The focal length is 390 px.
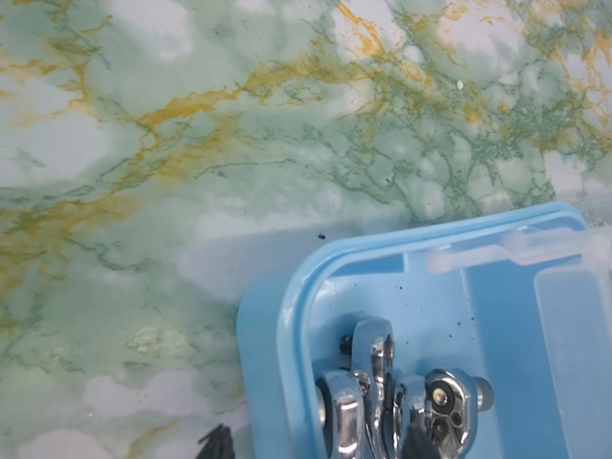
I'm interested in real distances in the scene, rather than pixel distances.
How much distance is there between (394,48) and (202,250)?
0.511ft

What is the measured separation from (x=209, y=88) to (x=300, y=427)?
0.443ft

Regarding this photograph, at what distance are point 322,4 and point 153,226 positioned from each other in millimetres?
140

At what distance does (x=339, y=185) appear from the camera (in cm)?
19.7

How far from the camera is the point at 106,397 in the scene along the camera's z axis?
141mm

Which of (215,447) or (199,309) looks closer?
(215,447)

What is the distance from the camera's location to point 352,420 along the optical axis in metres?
0.156

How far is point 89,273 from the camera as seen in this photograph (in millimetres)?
144

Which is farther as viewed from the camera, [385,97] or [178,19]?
[385,97]

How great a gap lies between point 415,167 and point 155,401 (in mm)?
169

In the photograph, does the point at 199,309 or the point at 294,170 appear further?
the point at 294,170

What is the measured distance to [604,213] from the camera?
1.010 ft

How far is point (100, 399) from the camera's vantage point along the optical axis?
0.140 metres

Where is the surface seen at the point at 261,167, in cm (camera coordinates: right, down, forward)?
(-2.0, -2.7, 17.9)

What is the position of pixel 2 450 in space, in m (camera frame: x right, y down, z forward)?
(-0.096, 0.065, 0.127)

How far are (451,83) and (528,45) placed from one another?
0.098m

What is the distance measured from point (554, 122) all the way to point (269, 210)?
0.246m

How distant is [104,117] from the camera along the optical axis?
0.152 meters

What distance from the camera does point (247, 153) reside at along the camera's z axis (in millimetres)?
177

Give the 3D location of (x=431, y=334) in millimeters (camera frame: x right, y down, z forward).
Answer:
(68, 53, 209)

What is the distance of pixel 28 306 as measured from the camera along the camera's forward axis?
135mm

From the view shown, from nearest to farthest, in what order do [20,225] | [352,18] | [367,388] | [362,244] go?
[362,244], [20,225], [367,388], [352,18]

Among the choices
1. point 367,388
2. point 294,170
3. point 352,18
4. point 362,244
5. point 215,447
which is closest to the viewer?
point 215,447
